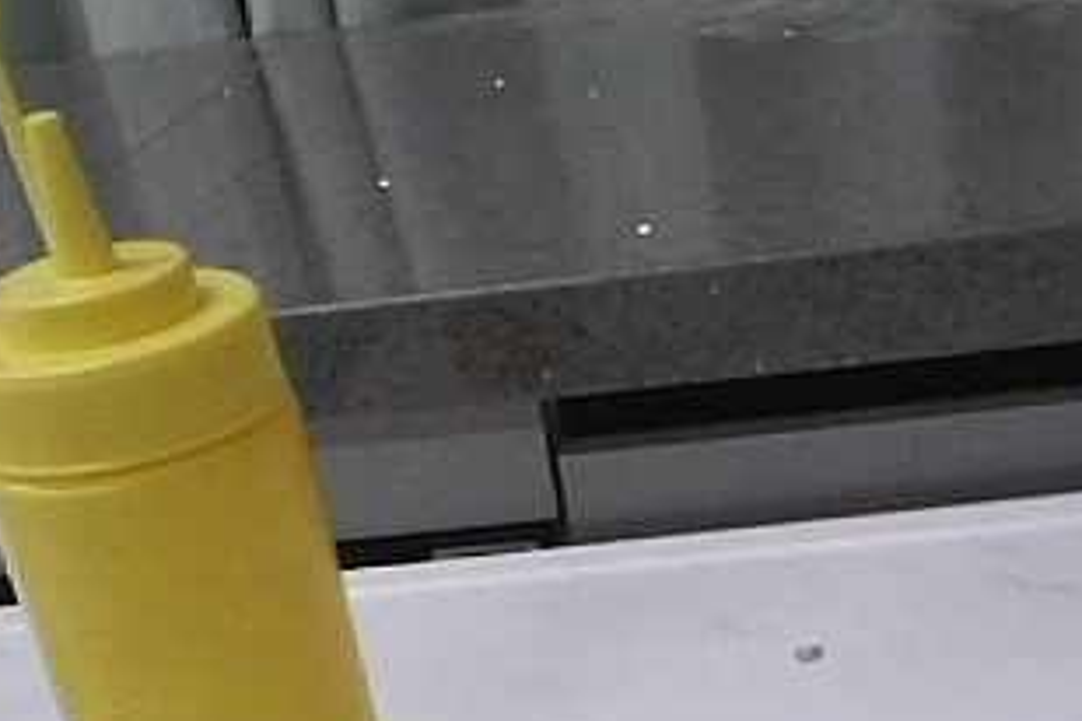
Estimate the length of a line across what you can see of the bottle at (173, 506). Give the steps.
Physical size ~ 5.9 cm
Endpoints: (10, 561), (309, 461)
Apparent size = sqrt((309 - 10)**2 + (561 - 461)**2) = 315 px
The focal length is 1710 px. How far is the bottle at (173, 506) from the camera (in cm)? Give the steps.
Distance from the camera = focal length * physical size / apparent size = 1710 * 5.9 / 315 = 32.0 cm
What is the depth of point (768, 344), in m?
0.544
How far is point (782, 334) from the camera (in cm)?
54.2
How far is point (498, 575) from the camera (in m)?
0.576
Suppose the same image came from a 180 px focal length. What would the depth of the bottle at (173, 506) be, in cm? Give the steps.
Distance from the camera = focal length * physical size / apparent size = 180 * 5.9 / 315 = 3.4 cm
